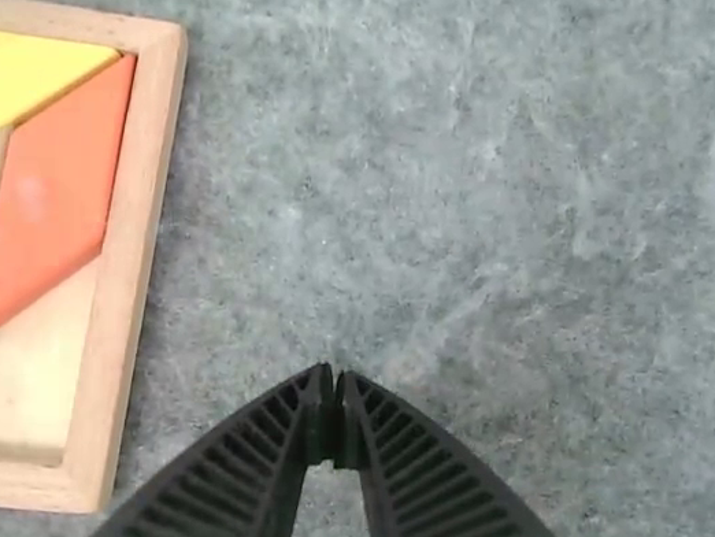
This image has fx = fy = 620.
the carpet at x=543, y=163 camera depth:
178 mm
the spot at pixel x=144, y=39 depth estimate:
164 mm
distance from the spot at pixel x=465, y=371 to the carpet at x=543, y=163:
64 mm
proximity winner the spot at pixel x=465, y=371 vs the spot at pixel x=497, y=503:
the spot at pixel x=497, y=503
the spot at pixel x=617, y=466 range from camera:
165 mm
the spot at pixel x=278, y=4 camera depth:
179 mm
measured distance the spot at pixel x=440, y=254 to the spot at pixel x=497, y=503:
90 mm
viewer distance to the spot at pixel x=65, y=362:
152 mm
